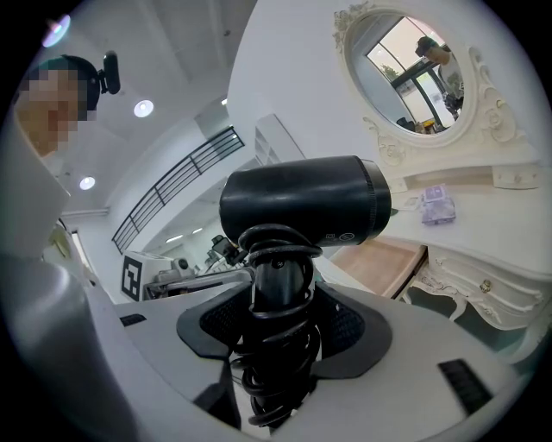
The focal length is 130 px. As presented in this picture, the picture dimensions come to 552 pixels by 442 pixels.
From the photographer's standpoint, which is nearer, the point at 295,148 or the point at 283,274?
the point at 283,274

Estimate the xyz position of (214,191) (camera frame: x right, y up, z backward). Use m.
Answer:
(-1.904, 0.812, -3.491)

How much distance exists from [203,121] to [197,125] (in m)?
0.224

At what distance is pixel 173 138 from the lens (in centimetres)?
284.2

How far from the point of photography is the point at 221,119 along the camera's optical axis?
10.488 feet

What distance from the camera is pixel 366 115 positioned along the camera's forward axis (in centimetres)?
50.1

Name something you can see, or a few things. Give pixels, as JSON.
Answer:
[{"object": "cord", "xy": [274, 350]}]

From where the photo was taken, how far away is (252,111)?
5.599 ft

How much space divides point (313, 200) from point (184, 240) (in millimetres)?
5833

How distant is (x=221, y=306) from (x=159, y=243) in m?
5.483

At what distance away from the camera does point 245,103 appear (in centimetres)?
166.8

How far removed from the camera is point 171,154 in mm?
2957

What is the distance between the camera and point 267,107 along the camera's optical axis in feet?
4.205

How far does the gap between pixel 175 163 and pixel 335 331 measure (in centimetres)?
466.4

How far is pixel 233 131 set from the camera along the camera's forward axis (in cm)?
333.7

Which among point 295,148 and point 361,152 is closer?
point 361,152

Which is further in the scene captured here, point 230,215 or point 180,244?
point 180,244

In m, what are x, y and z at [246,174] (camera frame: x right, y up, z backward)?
(-0.029, 0.038, -0.105)
